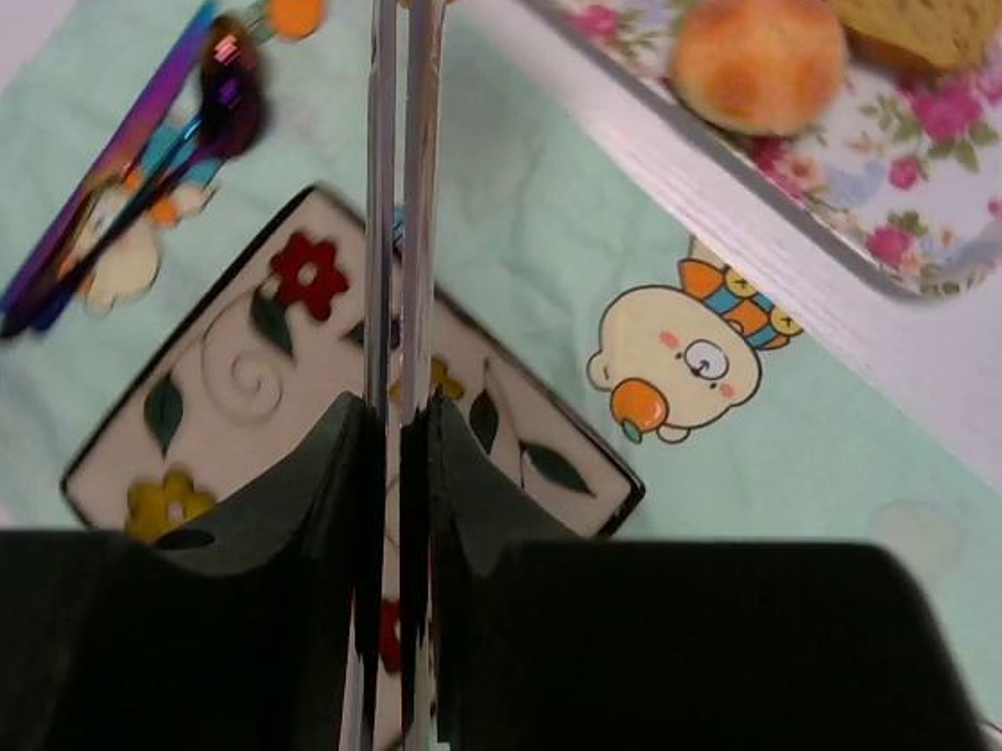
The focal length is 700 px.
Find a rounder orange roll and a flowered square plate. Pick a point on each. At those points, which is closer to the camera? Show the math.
Rounder orange roll: at (755, 52), depth ≈ 27.4 cm
Flowered square plate: at (215, 411), depth ≈ 35.4 cm
Comparison: 27.4 < 35.4
Closer: rounder orange roll
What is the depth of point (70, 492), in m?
0.362
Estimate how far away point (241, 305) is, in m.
0.348
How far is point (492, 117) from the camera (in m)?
0.339
